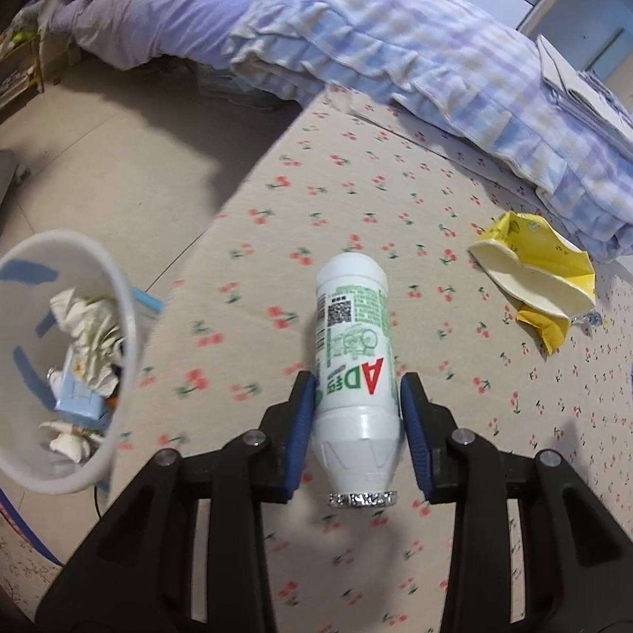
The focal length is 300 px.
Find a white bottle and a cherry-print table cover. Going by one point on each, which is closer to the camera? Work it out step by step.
White bottle: pixel (357, 436), depth ≈ 9.3 cm
Cherry-print table cover: pixel (360, 176), depth ≈ 24.5 cm
Comparison: 9.3 < 24.5
Answer: white bottle
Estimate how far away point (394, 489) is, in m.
0.15
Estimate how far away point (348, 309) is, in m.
0.12
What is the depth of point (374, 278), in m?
0.14
